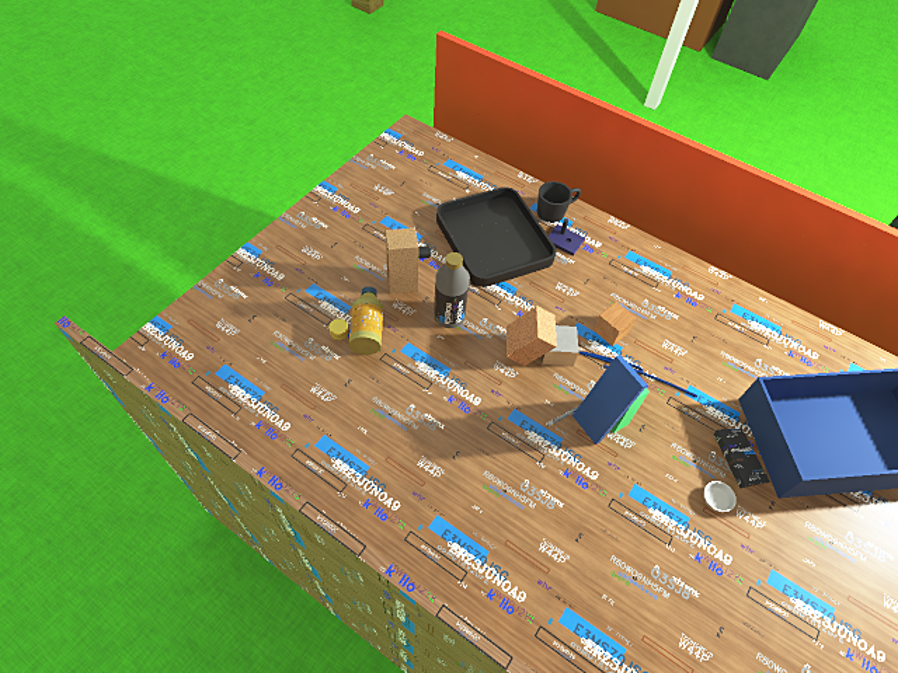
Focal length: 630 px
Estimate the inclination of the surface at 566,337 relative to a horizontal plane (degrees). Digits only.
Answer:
0
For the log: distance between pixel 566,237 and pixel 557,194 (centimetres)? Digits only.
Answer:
12
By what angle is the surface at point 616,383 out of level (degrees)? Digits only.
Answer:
75
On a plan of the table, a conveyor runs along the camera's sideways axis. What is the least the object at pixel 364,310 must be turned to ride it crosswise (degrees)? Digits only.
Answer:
5
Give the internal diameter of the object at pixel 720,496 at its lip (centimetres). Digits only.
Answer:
5
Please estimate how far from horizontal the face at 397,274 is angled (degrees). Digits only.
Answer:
90
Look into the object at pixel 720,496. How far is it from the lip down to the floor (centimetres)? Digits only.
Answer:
1
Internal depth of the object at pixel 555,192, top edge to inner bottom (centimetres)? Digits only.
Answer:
6
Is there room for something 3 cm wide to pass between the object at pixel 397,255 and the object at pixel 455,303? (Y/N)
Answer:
Y.
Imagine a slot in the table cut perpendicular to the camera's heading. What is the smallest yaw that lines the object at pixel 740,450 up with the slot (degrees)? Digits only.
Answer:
78
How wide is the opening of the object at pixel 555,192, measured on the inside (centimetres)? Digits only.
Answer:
7
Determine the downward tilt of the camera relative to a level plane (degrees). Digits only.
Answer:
56
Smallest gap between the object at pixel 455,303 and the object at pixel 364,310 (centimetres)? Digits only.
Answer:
10
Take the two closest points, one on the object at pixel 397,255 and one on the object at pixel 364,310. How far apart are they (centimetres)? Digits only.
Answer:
3
